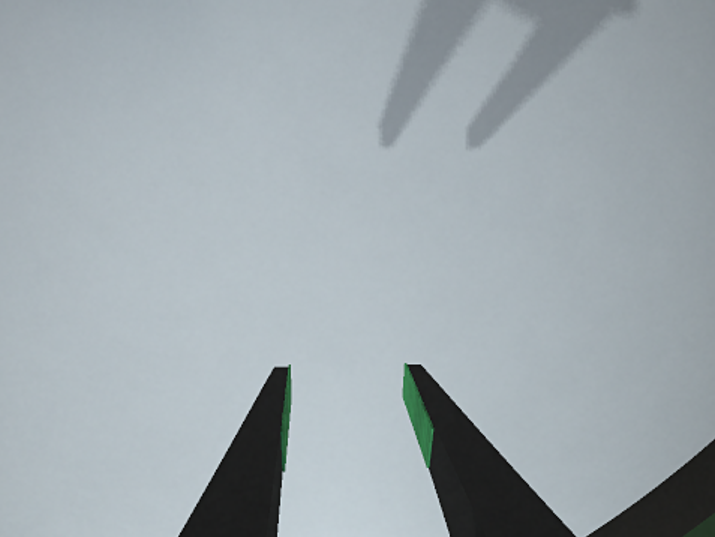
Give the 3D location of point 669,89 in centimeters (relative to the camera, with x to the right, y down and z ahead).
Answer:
(18.9, -10.6, 24.3)

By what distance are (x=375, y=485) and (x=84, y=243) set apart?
0.306m

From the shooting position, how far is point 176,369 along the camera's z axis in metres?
0.310

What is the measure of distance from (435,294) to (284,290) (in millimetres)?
92

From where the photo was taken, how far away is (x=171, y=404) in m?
0.327

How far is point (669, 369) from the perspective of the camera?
374 mm

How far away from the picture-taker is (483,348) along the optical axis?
0.329m

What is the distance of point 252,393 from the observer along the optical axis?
328 mm

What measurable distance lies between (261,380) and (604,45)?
0.970 feet

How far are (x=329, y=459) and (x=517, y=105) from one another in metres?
0.293

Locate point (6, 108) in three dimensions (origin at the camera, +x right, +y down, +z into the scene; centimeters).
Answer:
(-18.6, -8.6, 20.7)

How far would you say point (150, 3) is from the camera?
0.638ft

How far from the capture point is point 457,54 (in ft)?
0.740

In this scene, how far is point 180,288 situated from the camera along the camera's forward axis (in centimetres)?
27.8

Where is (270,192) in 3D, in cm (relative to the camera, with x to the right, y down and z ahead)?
(-4.5, -4.0, 25.4)

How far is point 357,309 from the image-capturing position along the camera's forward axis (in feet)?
0.982
